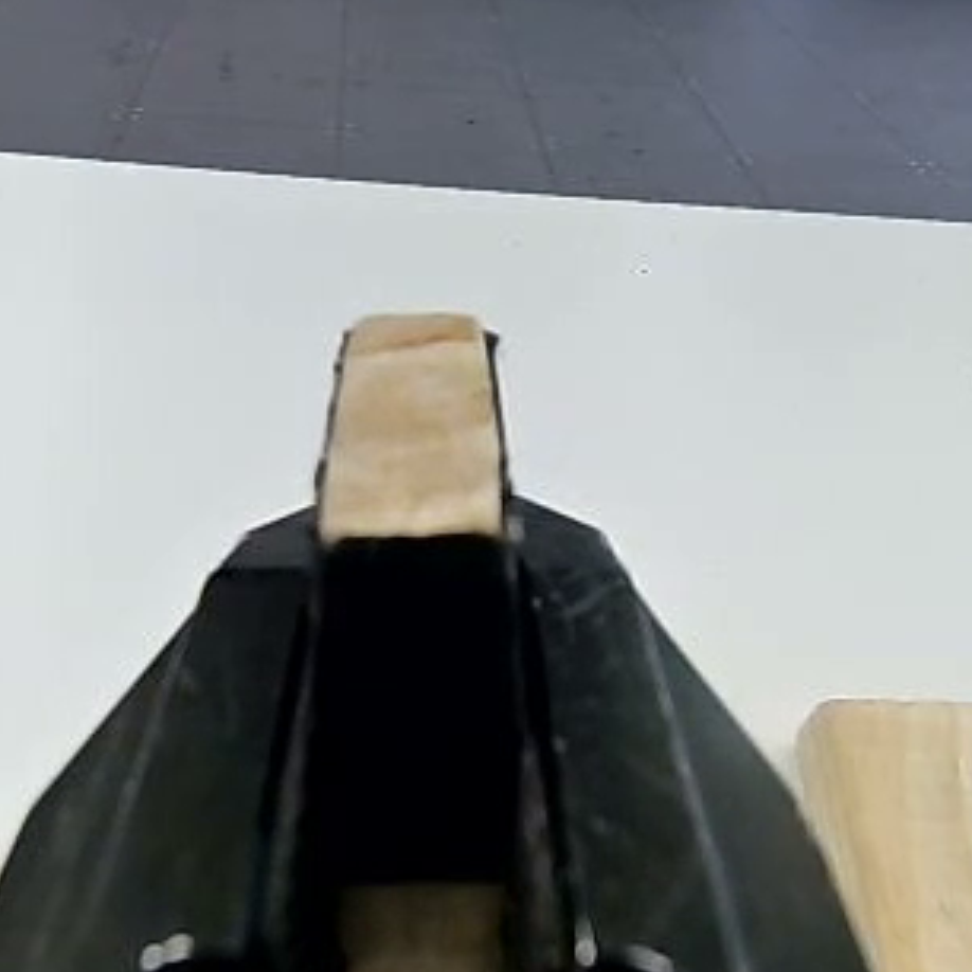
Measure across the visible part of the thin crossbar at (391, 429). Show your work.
Physical size ~ 1.3 cm
Edge pixels: (327, 433), (498, 423)
Apparent size = sqrt((498 - 327)**2 + (433 - 423)**2) = 171 px
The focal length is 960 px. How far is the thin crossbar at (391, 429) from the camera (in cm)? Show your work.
Depth = focal length * physical size / apparent size = 960 * 1.3 / 171 = 7.3 cm
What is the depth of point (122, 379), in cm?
29.2
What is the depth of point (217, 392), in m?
0.292
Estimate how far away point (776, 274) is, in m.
0.379
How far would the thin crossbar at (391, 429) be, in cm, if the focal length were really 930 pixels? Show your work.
Depth = focal length * physical size / apparent size = 930 * 1.3 / 171 = 7.1 cm
